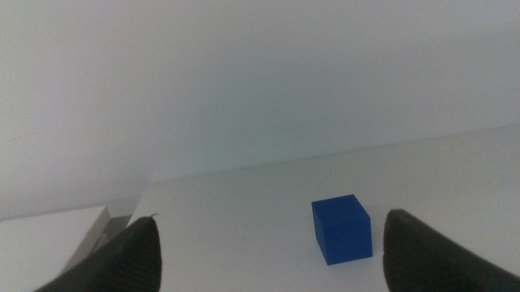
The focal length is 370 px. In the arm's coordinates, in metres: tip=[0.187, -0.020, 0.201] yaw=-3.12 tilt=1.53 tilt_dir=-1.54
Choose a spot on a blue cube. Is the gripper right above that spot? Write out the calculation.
Blue cube: at (343, 229)
Spot straight below the gripper: below the image
Error right in the image ≈ 0.061 m
Error up in the image ≈ 0.212 m
Image right, in the arm's axes = (cos(yaw), sin(yaw)) = (cos(-3.12), sin(-3.12)) = (-1.000, -0.022)
Image up, in the arm's axes = (-sin(yaw), cos(yaw)) = (0.022, -1.000)
Move = error right · image right + error up · image up = 0.061 · (-1.000, -0.022) + 0.212 · (0.022, -1.000) = (-0.056, -0.213) m
Goal = tip + move = (0.187, -0.020) + (-0.056, -0.213) = (0.131, -0.233) m
Distance to move = √((-0.056)² + (-0.213)²) = 0.220 m
Lined up (within 0.02 m)? 0.220 ≥ 0.02, so no
